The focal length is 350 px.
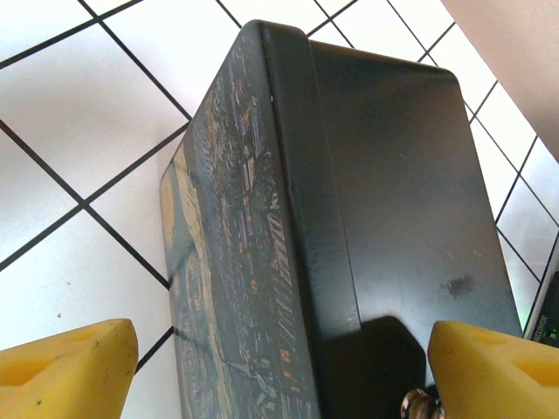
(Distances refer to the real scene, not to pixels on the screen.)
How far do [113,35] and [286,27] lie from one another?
0.711 feet

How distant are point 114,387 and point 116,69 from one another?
238mm

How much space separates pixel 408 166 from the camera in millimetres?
110

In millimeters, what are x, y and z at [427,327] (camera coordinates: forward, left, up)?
(98, -43, -33)

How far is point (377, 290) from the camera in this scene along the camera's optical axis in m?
0.09

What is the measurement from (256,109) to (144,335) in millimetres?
186

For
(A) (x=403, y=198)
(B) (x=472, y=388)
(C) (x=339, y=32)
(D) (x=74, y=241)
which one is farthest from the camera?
(C) (x=339, y=32)

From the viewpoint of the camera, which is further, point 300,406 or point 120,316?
point 120,316

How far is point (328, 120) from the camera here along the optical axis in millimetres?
98

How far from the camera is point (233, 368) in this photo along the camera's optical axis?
0.13m

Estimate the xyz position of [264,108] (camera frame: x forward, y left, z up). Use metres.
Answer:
(0.095, 0.004, 0.028)

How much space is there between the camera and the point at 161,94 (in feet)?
0.86

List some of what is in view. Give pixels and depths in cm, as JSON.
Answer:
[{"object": "black metal box", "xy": [384, 175], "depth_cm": 10.4}, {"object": "white tiled table", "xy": [79, 113], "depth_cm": 23.5}]

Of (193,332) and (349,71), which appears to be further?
(193,332)

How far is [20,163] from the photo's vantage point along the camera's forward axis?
0.21 metres

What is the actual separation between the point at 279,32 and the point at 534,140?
53.6 cm

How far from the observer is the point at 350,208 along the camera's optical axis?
0.10 m

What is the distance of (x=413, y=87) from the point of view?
0.392 ft
